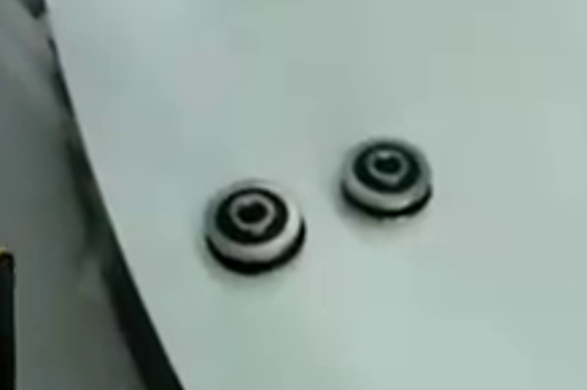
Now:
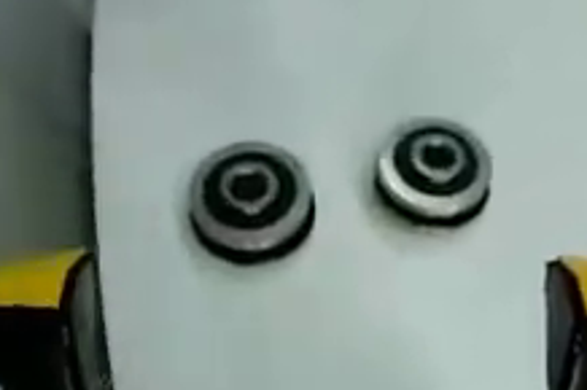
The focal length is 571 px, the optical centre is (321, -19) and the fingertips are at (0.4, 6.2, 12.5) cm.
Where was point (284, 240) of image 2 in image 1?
[286, 249]
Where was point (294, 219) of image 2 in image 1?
[291, 232]
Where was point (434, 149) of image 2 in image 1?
[384, 160]
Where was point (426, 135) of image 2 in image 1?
[376, 151]
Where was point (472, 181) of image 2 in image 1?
[416, 180]
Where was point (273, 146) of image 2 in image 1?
[263, 180]
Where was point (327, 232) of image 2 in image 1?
[316, 238]
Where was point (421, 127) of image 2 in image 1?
[370, 146]
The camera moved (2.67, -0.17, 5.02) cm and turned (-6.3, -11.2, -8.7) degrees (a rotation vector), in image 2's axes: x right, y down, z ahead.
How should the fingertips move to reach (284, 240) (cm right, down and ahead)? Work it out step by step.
Same point in image 1: (286, 249)
Lens distortion: noticeable, but triangulation still works here
Corrected for the turn = (286, 249) rotated by (6.3, 11.2, 8.7) degrees = (363, 176)
Shift in x = 363 − 284 = 79 px
Pixels from centre = 363 − 321 = 42 px
Depth = (focal length × move right − pixels from centre × move ahead) / shift = (571 × 2.67 − 42 × 5.02) / 79 = (1524.57 − 210.84) / 79 = 1313.73 / 79 = 16.6 cm
Right of the camera ≈ -1.2 cm
Down from the camera ≈ 8.2 cm
Offset = (right, down, depth) − fingertips = (-1.2, 8.2, 16.6) − (0.4, 6.2, 12.5) = (-1.6, 2.0, 4.1) cm
Would closing now pinch that exact spot? no
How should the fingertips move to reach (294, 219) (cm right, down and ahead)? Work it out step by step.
Same point in image 1: (291, 232)
Lens distortion: noticeable, but triangulation still works here
Corrected for the turn = (291, 232) rotated by (6.3, 11.2, 8.7) degrees = (370, 162)
Shift in x = 370 − 294 = 76 px
Pixels from centre = 370 − 321 = 49 px
Depth = (focal length × move right − pixels from centre × move ahead) / shift = (571 × 2.67 − 49 × 5.02) / 76 = (1524.57 − 245.98) / 76 = 1278.59 / 76 = 16.8 cm
Right of the camera ≈ -0.8 cm
Down from the camera ≈ 7.4 cm
Offset = (right, down, depth) − fingertips = (-0.8, 7.4, 16.8) − (0.4, 6.2, 12.5) = (-1.2, 1.2, 4.3) cm
Would closing now pinch that exact spot? no
